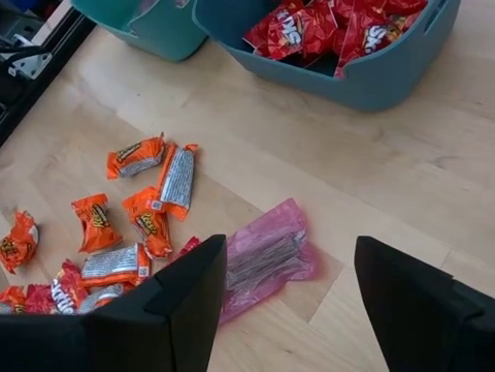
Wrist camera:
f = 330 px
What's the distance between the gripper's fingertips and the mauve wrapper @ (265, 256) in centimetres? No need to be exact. The distance separating the mauve wrapper @ (265, 256) from the fingertips is 16 centimetres.
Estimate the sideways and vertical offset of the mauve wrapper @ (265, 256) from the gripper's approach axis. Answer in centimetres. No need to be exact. To line the gripper up with the mauve wrapper @ (265, 256) in its own frame, it should move 1 centimetre left and 9 centimetres down.
